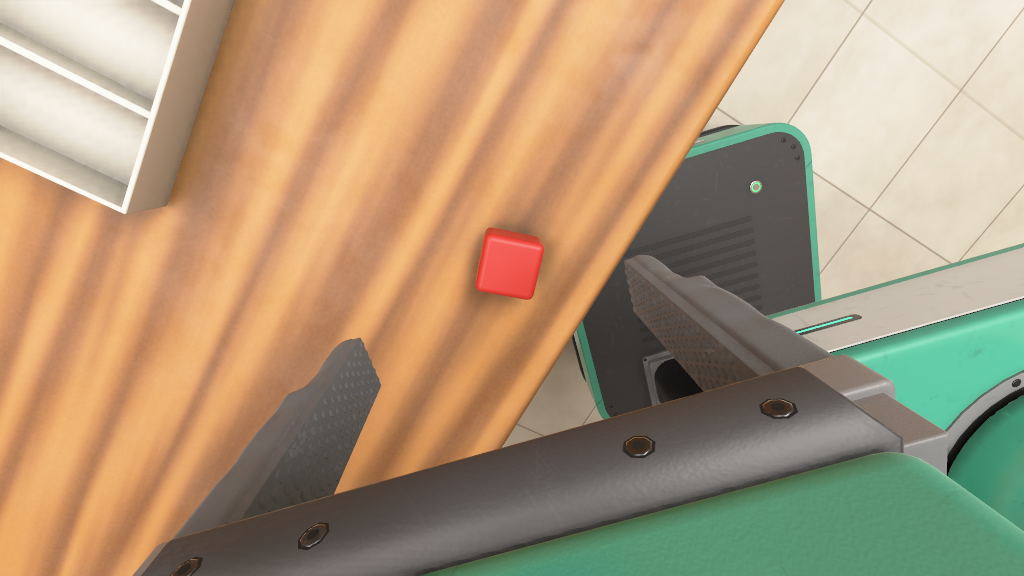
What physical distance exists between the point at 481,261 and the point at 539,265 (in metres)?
0.03

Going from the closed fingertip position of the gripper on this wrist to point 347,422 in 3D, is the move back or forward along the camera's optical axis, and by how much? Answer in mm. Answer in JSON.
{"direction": "back", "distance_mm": 33}

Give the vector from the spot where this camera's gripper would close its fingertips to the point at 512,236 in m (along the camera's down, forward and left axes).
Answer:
(-0.046, 0.079, -0.006)

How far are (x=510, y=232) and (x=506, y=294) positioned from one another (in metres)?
0.04

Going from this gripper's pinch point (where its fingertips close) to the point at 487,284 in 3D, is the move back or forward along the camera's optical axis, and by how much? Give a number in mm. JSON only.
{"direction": "forward", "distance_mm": 80}

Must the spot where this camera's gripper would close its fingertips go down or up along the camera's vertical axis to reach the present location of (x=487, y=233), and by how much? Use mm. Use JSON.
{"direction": "up", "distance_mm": 47}

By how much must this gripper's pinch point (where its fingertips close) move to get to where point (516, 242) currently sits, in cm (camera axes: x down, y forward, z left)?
(-4.2, 7.4, -0.8)

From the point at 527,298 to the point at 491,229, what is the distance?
1.87 inches

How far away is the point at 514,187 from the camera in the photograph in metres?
0.28

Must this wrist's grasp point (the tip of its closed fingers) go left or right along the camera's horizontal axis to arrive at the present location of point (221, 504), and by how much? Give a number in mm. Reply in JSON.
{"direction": "left", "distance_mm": 59}

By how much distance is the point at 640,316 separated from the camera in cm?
17.5

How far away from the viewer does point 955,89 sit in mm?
987

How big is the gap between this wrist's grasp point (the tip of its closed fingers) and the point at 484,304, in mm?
114

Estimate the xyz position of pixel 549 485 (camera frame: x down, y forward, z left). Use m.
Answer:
(0.028, 0.063, -0.005)

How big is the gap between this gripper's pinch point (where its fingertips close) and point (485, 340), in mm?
124

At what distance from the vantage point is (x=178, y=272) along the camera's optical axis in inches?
11.07

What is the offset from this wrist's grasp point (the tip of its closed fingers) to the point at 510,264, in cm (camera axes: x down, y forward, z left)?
(-2.9, 7.7, -0.5)

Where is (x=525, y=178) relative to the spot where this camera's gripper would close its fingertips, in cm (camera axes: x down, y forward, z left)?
(-8.3, 9.0, -1.4)

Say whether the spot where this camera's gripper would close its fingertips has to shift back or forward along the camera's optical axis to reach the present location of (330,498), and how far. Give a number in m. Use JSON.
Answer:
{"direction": "back", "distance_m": 0.111}

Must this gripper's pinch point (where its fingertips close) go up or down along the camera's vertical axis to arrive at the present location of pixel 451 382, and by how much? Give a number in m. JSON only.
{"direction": "down", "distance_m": 0.052}
